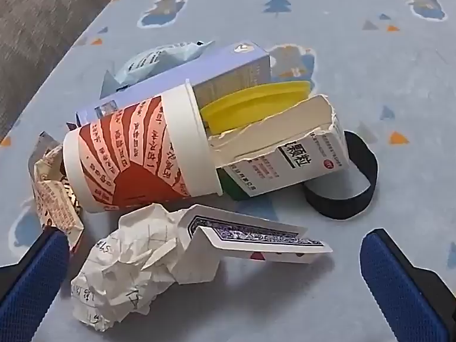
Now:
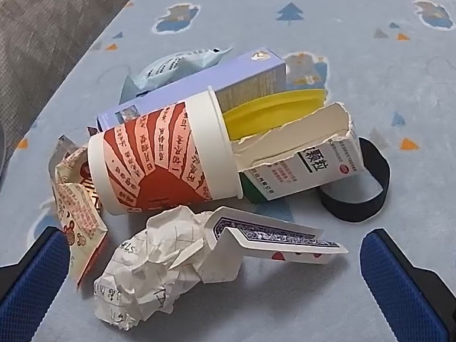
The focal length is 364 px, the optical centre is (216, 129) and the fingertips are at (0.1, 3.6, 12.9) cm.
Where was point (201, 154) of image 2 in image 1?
[177, 149]
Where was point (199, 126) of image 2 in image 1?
[175, 121]
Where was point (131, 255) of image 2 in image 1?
[106, 255]
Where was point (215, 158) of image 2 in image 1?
[191, 153]
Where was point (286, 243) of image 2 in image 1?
[265, 242]
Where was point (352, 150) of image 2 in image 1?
[336, 144]
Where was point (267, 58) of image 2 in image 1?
[250, 51]
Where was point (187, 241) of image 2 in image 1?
[160, 241]
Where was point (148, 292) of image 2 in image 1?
[120, 293]
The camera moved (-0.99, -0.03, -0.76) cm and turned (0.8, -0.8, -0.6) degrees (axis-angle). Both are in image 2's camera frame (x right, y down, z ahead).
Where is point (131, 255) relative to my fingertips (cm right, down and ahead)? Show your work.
Same point in image 1: (106, 255)
Lens distortion: too large to triangulate
Estimated depth ≈ 15.8 cm
Right of the camera ≈ -3.9 cm
Down from the camera ≈ 5.9 cm
From the fingertips = (right, down, depth) − fingertips = (-3.9, 5.9, 15.8) − (0.1, 3.6, 12.9) = (-4.0, 2.3, 2.9) cm
Between the fingers? no
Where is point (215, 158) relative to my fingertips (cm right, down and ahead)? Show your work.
Same point in image 1: (191, 153)
Lens distortion: small
Without the rotation = (191, 153) rotated by (-0.8, 0.8, 0.6) degrees = (196, 158)
Parallax in x = 196 − 215 = -19 px
Pixels from centre = 196 − 216 = -20 px
Depth = (focal length × move right − pixels from centre × move ahead) ÷ parallax = (364 × (-0.99) − (-20) × (-0.76)) ÷ (-19) = (-360.36 − 15.2) ÷ (-19) = -375.56 ÷ (-19) = 19.8 cm
Right of the camera = (x − centre x) × depth ÷ focal length = (215 − 216) × 19.8 ÷ 364 = -0.1 cm
Down from the camera = (y − centre y) × depth ÷ focal length = (158 − 129) × 19.8 ÷ 364 = 1.6 cm
From the fingertips = (right, down, depth) − fingertips = (-0.1, 1.6, 19.8) − (0.1, 3.6, 12.9) = (-0.2, -2.0, 6.9) cm
Between the fingers? no
